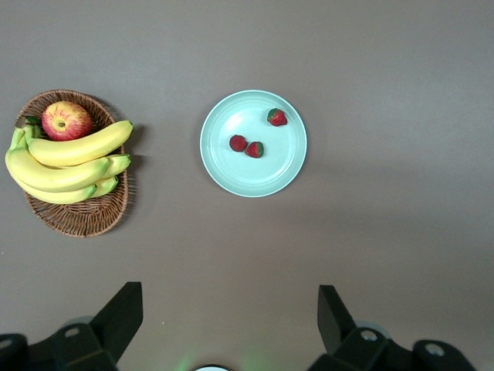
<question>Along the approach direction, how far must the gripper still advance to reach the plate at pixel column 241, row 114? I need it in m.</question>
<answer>0.417 m</answer>
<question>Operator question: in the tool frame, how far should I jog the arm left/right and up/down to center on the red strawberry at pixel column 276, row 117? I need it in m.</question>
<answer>0.059 m right, then 0.156 m up</answer>
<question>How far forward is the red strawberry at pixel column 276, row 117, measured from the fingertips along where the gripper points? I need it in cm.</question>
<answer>39.0 cm</answer>
